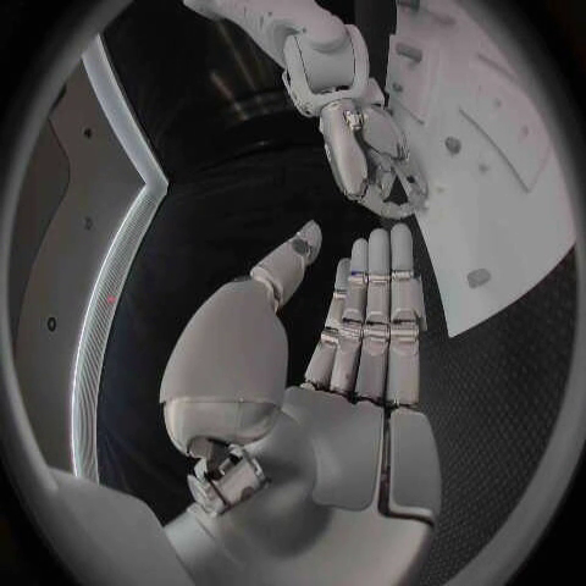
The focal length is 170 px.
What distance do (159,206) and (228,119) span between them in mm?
890

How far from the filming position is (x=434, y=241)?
0.658ft

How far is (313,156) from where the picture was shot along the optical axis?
1062 mm

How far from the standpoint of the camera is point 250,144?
3.776ft

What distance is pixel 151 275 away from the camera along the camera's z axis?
0.860 meters

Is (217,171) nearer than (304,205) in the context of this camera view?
No

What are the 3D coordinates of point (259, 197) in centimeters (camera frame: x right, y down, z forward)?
(-23.9, -48.4, 96.8)

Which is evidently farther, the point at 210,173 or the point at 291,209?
the point at 210,173

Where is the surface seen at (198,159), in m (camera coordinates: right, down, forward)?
(-0.889, -0.961, 1.151)

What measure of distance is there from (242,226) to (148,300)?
714 millimetres

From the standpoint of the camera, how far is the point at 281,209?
89.3 cm

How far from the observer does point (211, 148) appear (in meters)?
1.108

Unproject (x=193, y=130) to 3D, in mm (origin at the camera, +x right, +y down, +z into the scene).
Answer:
(-840, -1055, 936)

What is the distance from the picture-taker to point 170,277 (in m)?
0.826

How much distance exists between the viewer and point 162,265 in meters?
0.876

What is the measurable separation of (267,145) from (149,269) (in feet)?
3.933

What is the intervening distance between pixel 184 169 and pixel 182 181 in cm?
13.3

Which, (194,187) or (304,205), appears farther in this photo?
(194,187)

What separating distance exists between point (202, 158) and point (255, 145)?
50.3 cm

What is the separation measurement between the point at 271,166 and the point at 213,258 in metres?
0.704

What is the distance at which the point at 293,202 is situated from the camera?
899 mm
